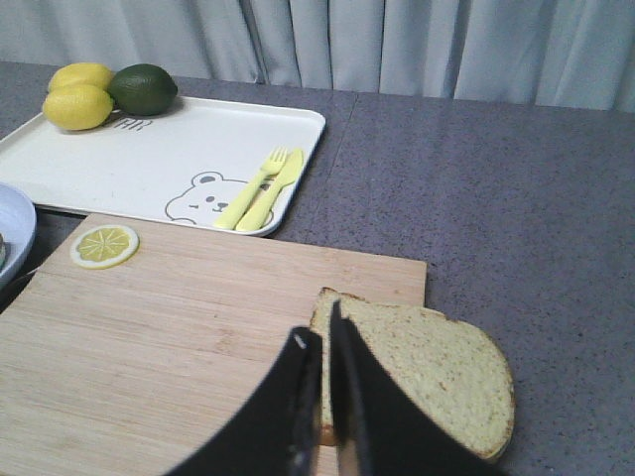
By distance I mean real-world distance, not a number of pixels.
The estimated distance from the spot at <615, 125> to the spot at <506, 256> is 32.9 centimetres.
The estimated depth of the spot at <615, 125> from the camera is 64.6 centimetres.
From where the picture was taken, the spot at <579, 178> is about 55.3 centimetres away.
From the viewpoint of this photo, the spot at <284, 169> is 56.2 centimetres away.
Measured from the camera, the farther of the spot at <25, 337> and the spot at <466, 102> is the spot at <466, 102>.
